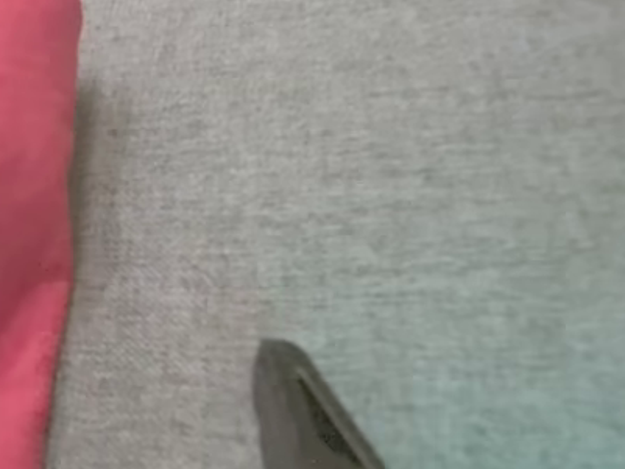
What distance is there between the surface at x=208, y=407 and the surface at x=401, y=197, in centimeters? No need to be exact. Looks like 4 cm.
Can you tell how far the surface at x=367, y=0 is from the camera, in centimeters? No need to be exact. 15 cm.
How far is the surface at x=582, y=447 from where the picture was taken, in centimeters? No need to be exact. Maybe 9 cm.
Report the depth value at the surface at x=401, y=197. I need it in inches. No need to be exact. Roughly 5 in from the viewpoint.
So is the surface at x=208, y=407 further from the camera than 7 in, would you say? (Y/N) N
